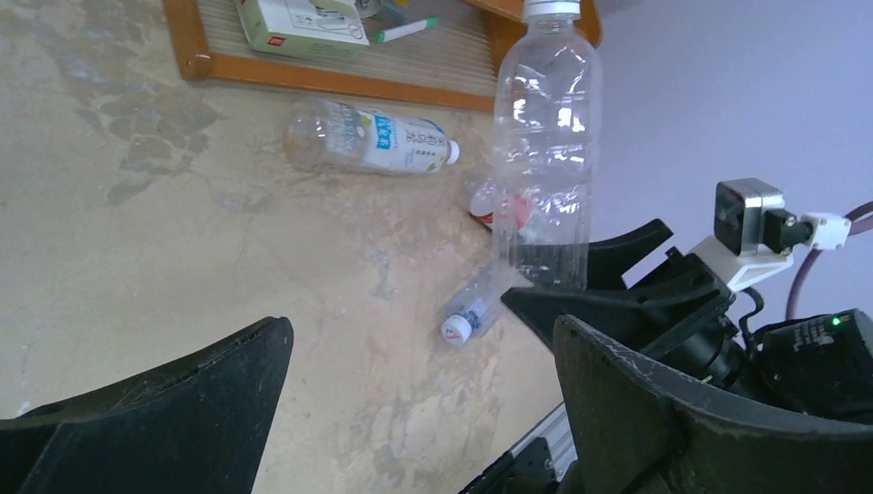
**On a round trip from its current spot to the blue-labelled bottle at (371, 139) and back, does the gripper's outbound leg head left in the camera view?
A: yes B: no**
A

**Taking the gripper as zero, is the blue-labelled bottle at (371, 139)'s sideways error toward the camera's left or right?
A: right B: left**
B

